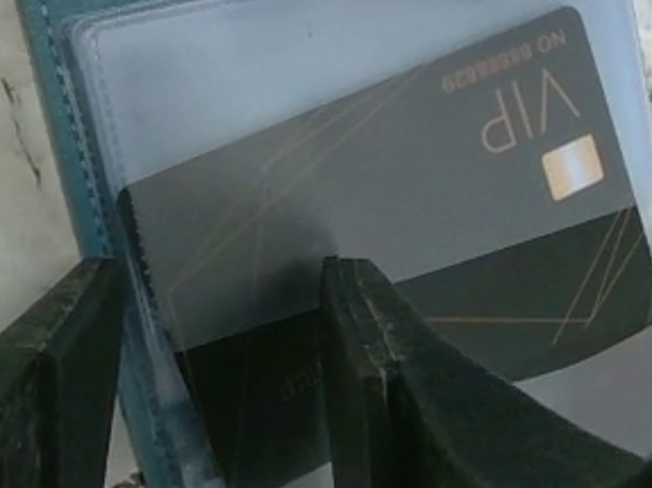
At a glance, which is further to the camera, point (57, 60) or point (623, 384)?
point (623, 384)

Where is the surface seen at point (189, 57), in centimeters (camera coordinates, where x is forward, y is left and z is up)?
(15.4, 2.2, 3.0)

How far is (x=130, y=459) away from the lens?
162 millimetres

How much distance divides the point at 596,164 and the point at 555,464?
11.3 cm

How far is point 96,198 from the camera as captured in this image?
0.15 m

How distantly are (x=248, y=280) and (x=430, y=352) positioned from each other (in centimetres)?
6.0

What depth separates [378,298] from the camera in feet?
0.40

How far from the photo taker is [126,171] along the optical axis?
0.502 ft

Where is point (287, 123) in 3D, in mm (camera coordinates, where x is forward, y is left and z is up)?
(159, 7, 20)

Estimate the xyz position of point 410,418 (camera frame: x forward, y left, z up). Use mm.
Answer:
(87, -7, -15)

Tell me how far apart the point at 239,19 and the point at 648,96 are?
3.28 inches

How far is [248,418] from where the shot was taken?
162 millimetres

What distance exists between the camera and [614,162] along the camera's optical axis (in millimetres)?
181

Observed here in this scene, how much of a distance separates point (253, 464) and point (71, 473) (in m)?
0.06

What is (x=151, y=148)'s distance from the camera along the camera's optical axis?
0.503ft

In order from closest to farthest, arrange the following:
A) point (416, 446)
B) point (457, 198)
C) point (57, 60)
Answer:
point (416, 446) < point (57, 60) < point (457, 198)

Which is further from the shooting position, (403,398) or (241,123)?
(241,123)

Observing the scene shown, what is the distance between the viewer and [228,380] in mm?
160

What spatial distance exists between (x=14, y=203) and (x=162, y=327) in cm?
3.0

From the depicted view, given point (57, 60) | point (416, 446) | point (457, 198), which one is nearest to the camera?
point (416, 446)

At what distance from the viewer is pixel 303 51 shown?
0.16m

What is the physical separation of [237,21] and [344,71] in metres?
0.02

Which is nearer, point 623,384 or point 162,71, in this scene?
point 162,71
